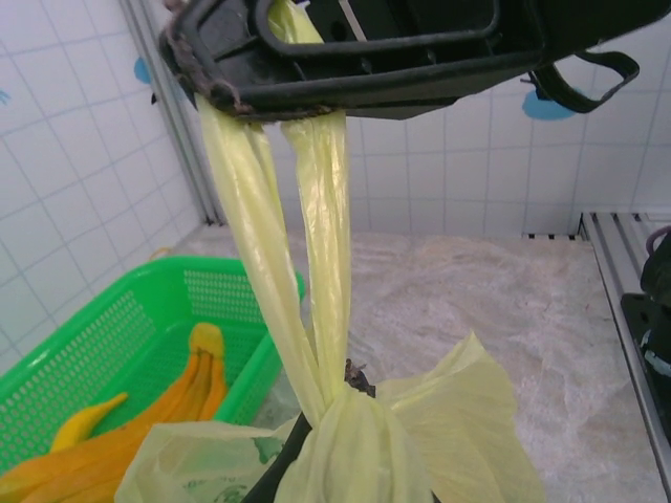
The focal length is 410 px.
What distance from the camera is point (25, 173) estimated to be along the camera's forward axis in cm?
56.5

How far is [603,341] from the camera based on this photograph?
1.499 feet

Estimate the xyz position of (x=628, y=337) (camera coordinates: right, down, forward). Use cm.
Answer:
(32.7, 9.4, 45.2)

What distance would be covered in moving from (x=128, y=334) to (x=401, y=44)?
550mm

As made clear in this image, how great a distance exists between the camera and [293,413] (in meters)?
0.442

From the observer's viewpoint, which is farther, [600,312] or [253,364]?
[600,312]

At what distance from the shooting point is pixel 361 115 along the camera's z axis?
97mm

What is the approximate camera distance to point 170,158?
0.817m

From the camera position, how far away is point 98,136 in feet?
2.179

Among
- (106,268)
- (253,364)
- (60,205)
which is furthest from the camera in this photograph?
(106,268)

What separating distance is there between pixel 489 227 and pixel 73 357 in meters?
0.661

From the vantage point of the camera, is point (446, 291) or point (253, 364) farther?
point (446, 291)

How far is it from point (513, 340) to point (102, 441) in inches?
17.45

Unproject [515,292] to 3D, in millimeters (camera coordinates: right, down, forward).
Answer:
(241, 52, 544)

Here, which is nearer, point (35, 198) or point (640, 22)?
point (640, 22)

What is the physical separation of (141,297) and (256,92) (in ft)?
1.800

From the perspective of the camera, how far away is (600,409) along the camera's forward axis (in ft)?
1.282

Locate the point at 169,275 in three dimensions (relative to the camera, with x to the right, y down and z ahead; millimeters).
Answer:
(-226, 30, 561)

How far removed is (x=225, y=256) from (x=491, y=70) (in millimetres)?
692

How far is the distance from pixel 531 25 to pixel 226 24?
2.65 inches

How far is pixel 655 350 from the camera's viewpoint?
408 mm

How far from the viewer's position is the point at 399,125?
0.690 m

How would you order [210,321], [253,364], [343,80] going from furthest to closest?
1. [210,321]
2. [253,364]
3. [343,80]
